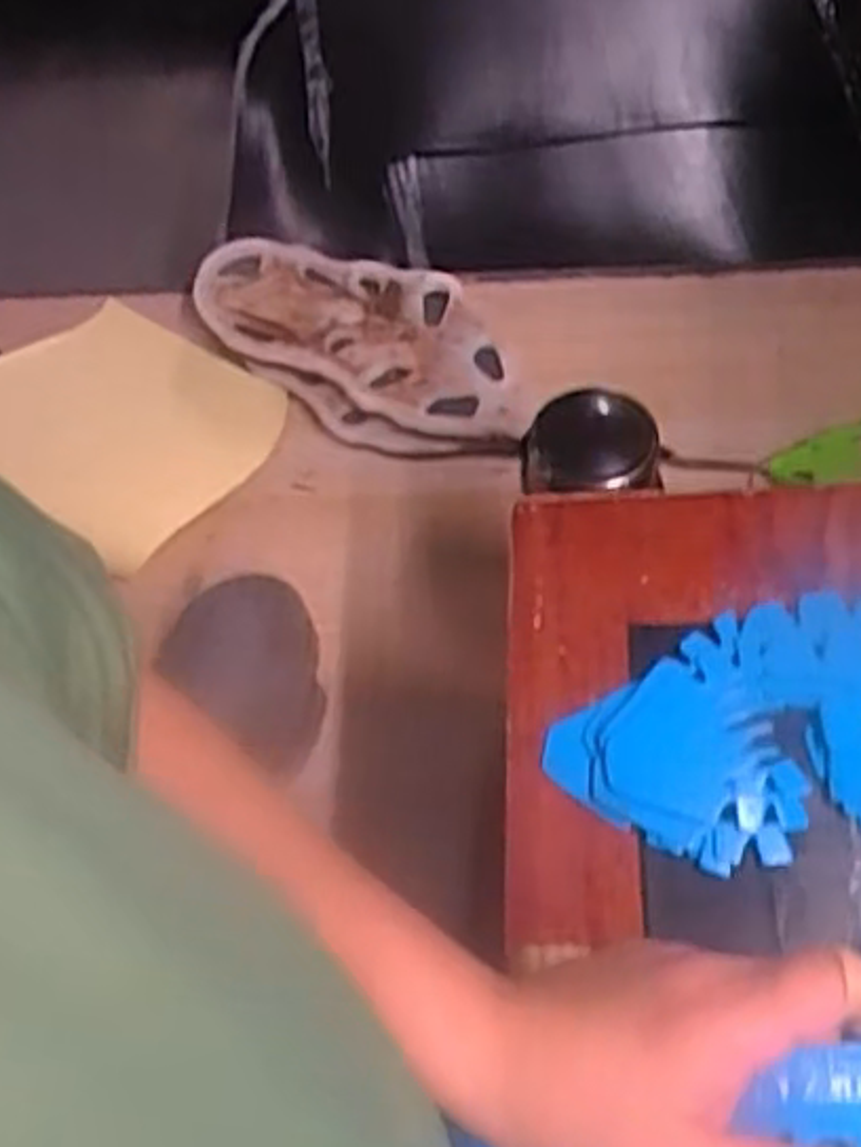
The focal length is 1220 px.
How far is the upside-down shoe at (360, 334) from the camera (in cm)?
87.6
